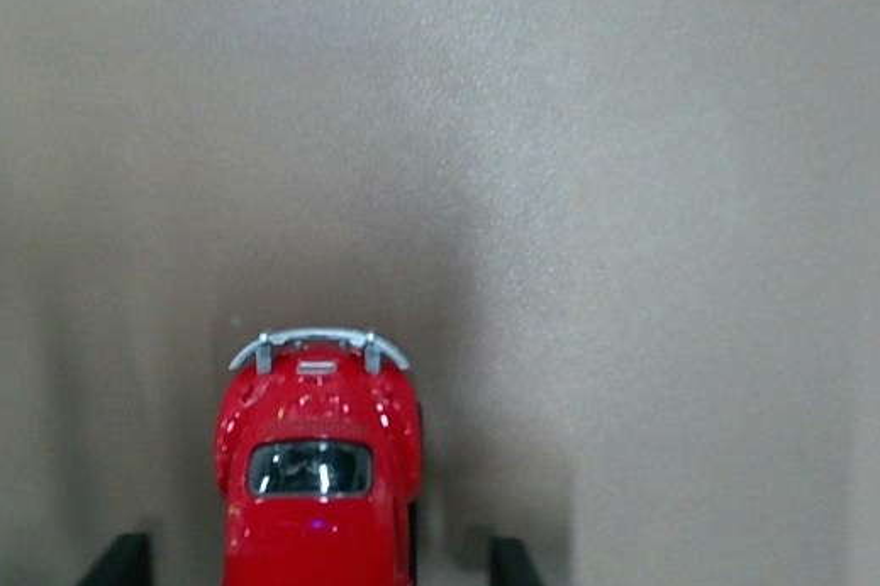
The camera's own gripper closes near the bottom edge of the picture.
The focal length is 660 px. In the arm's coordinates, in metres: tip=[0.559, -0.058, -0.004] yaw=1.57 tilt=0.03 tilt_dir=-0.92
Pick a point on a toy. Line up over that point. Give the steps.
Toy: pixel (317, 566)
Spot straight below the gripper: (327, 561)
Gap right in the image ≈ 0.002 m
Gap up in the image ≈ 0.022 m
Image right, in the arm's axes = (cos(yaw), sin(yaw)) = (cos(1.57), sin(1.57)) = (0.001, 1.000)
Image up, in the arm's axes = (-sin(yaw), cos(yaw)) = (-1.000, 0.001)
Move = gap right · image right + gap up · image up = 0.002 · (0.001, 1.000) + 0.022 · (-1.000, 0.001) = (-0.022, 0.002) m
Target = tip + move = (0.559, -0.058) + (-0.022, 0.002) = (0.537, -0.056) m
Length of the move = √((-0.022)² + 0.002²) = 0.022 m
Lined up before moving (within 0.02 m)? 0.022 ≥ 0.02, so no
